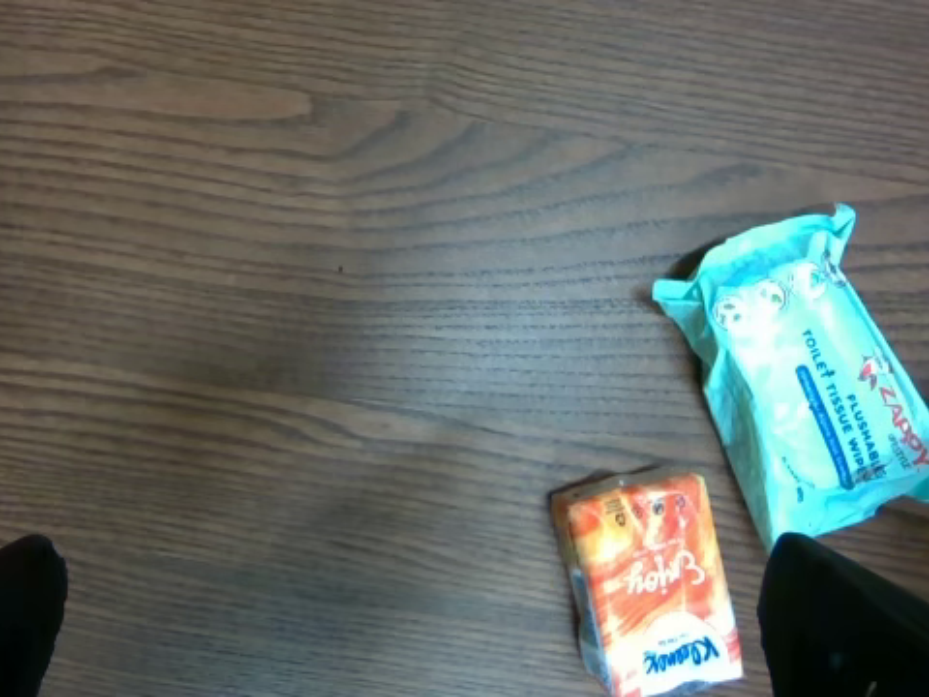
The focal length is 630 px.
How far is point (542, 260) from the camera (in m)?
0.254
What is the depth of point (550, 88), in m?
0.256
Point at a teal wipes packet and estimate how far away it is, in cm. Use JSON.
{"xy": [827, 426], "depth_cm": 22.5}
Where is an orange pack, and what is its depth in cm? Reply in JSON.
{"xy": [633, 519], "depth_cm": 22.4}
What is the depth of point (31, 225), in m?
0.252
